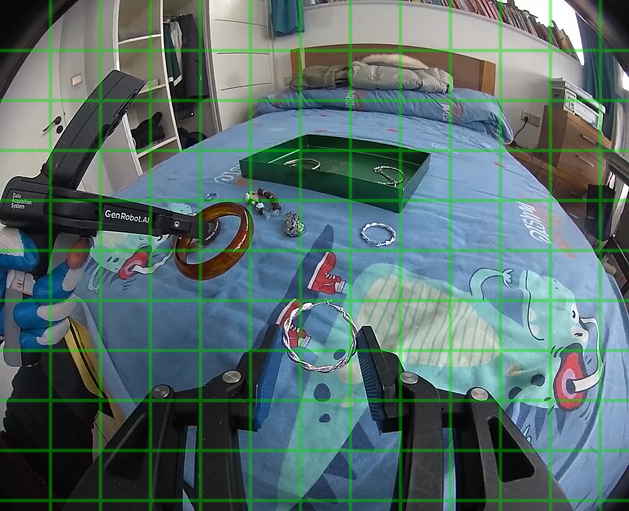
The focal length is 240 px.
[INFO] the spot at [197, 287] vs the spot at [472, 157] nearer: spot at [197, 287]
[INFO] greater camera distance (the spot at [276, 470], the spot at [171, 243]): spot at [171, 243]
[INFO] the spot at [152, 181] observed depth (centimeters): 52.8
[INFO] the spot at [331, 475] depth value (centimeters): 11.3
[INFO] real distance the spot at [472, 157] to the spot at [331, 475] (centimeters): 76.2
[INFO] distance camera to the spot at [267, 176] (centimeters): 38.3
